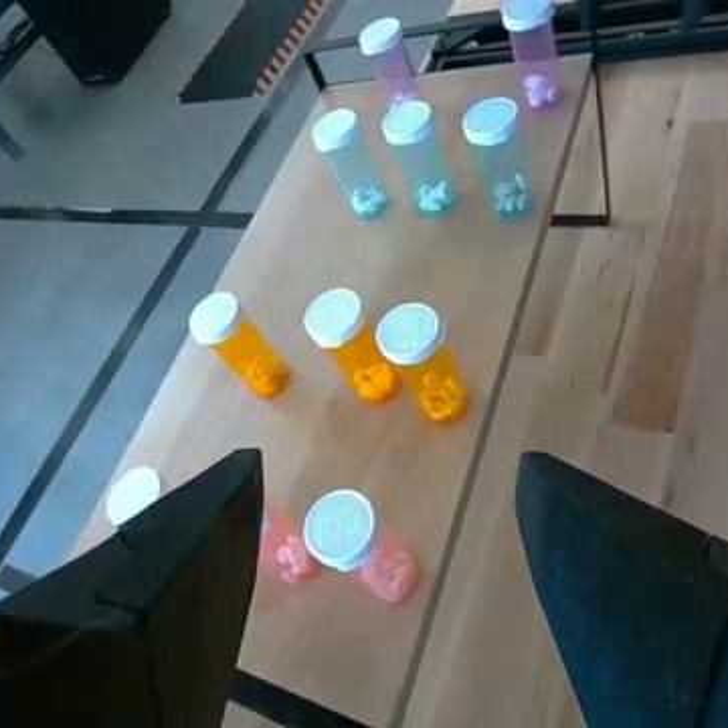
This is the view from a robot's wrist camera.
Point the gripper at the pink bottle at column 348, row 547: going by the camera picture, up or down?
Down
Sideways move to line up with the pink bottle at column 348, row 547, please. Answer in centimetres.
Left 0.8 centimeters
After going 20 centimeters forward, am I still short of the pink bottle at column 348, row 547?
No
